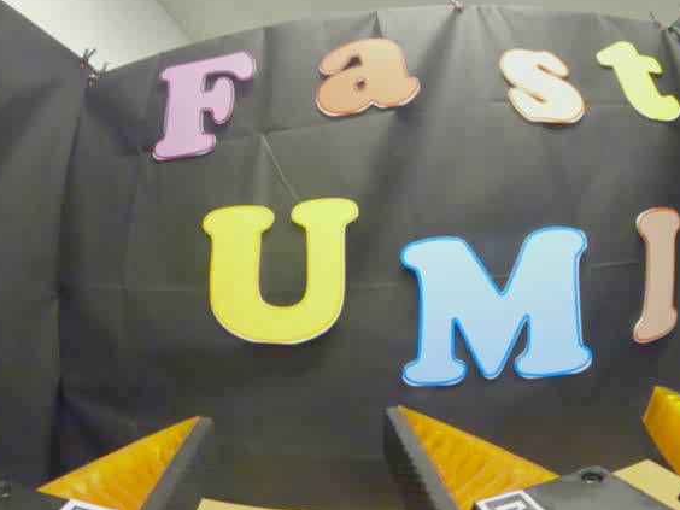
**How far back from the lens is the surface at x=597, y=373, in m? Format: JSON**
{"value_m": 0.696}

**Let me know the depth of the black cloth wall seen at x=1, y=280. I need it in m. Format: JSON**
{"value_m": 0.763}

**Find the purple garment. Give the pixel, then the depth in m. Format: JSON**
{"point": null, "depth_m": null}

